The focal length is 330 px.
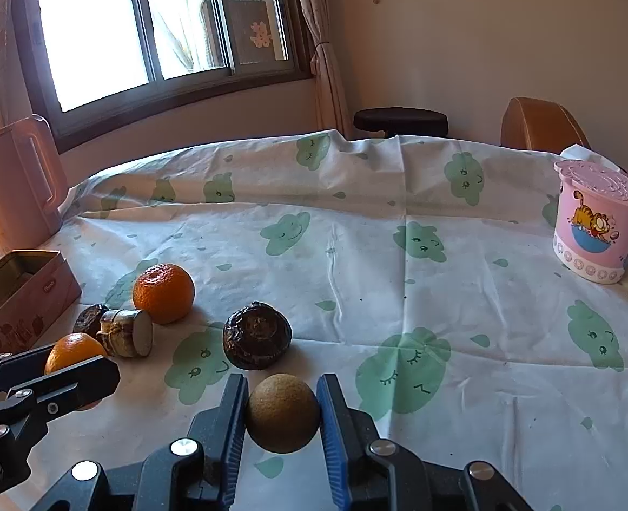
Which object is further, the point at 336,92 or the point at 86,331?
the point at 336,92

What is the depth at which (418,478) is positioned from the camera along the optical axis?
0.202ft

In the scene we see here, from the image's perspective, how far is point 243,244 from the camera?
30.5cm

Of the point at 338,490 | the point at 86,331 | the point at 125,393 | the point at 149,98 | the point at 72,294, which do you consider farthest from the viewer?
the point at 149,98

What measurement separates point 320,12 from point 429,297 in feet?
7.691

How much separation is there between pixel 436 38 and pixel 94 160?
218.8 centimetres

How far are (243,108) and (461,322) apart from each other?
5.901 ft

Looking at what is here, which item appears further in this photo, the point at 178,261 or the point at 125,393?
the point at 178,261

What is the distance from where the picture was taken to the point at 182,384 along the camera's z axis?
173 mm

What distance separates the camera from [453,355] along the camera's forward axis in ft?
0.565

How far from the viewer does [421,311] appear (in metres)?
0.205

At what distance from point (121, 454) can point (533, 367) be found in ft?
0.784

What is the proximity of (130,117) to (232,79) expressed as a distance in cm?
67.0

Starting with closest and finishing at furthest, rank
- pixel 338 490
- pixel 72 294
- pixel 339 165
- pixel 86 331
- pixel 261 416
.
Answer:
pixel 338 490, pixel 261 416, pixel 86 331, pixel 72 294, pixel 339 165

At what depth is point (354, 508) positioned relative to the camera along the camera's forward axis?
0.060 meters

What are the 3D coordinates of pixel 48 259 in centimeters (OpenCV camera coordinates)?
(-27.3, -0.6, 26.5)

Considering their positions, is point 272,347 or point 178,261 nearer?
point 272,347

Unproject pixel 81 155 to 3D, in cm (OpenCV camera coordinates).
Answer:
(-88.1, -42.3, 102.0)

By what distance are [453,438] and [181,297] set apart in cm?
18.9

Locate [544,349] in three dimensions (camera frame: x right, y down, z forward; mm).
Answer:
(148, 53, 167)

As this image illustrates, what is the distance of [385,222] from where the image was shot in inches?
12.35

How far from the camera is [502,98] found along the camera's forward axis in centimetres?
182.3

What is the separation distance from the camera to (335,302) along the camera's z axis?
224 mm
